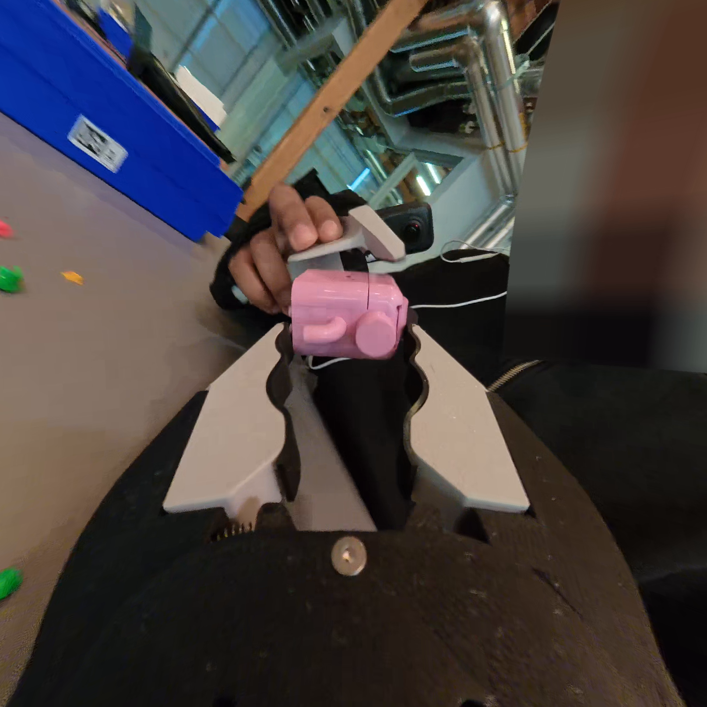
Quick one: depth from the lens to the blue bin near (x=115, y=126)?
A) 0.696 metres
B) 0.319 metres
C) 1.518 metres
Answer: B) 0.319 metres
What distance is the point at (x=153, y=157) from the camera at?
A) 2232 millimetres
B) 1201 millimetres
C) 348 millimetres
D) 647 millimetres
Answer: C) 348 millimetres
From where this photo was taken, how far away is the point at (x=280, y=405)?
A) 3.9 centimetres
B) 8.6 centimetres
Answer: B) 8.6 centimetres
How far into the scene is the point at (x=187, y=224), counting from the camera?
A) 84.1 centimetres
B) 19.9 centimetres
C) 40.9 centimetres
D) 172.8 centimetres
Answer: C) 40.9 centimetres
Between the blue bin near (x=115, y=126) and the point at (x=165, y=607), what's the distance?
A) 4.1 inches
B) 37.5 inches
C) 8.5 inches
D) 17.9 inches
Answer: D) 17.9 inches
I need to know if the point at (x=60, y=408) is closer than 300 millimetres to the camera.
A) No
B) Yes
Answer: B) Yes
